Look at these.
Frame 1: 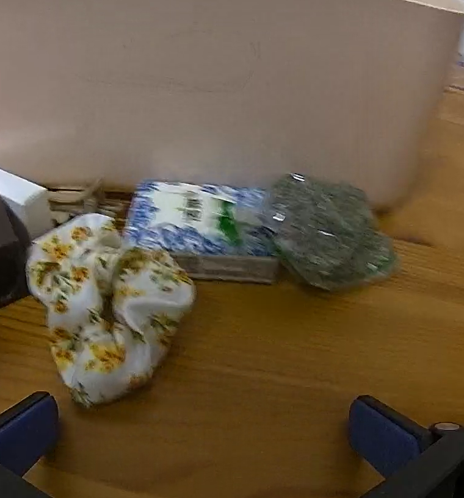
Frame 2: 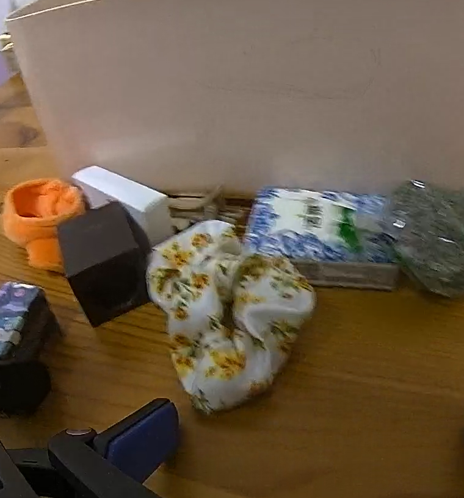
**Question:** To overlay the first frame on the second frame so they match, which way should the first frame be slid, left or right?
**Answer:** right

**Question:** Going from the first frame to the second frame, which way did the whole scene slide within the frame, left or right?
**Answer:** right

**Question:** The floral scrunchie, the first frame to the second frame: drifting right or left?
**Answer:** right

